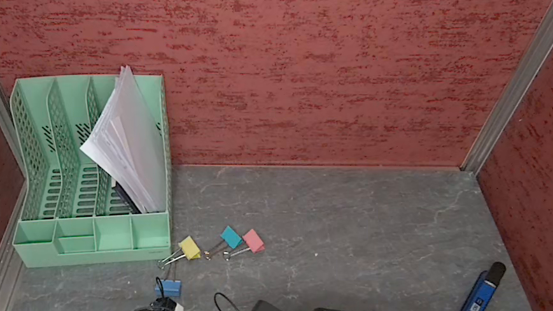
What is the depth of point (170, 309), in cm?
80.4
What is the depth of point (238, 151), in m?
1.24
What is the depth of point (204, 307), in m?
0.98
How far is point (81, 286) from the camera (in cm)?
100.5
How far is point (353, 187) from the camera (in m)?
1.20
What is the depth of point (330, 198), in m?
1.18
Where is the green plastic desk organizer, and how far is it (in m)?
(73, 211), 1.131 m
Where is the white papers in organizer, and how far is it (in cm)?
(126, 139), 95.8 cm
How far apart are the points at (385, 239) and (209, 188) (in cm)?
45.2
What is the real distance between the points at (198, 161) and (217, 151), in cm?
6.7
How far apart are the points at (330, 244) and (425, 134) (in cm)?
39.8
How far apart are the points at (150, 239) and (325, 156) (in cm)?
52.0
